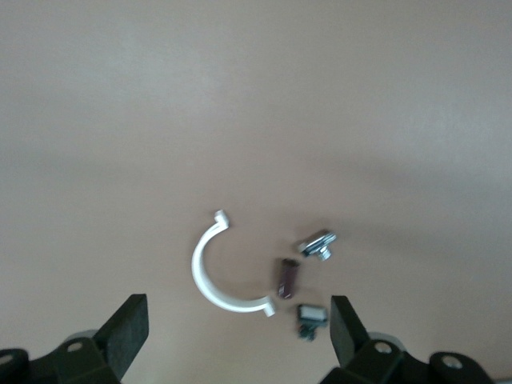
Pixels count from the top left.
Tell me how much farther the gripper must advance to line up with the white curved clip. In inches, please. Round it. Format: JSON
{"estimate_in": 14}
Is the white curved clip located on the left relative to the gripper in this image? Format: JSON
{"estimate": true}
